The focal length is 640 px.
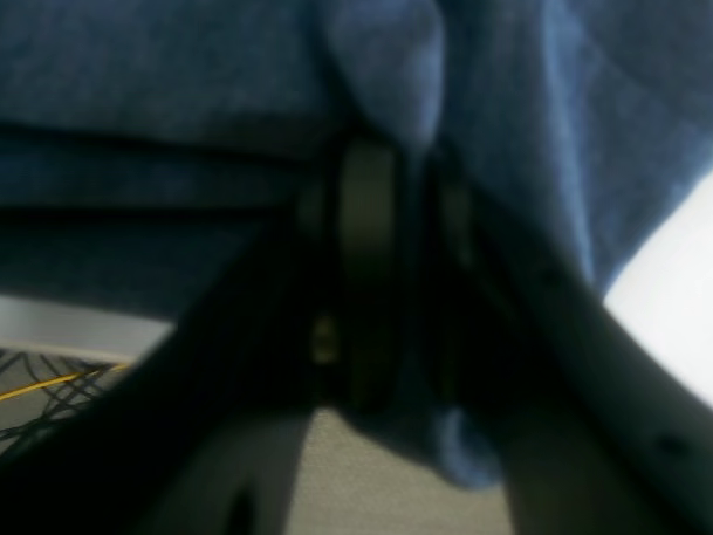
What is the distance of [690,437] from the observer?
0.189 ft

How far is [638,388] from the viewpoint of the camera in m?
0.06

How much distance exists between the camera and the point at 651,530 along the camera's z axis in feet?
0.17

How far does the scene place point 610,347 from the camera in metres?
0.07

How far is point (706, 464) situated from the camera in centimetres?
5.5

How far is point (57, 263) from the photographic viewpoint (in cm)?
12.3

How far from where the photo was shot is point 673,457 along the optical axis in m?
0.06

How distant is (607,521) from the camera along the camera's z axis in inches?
2.42
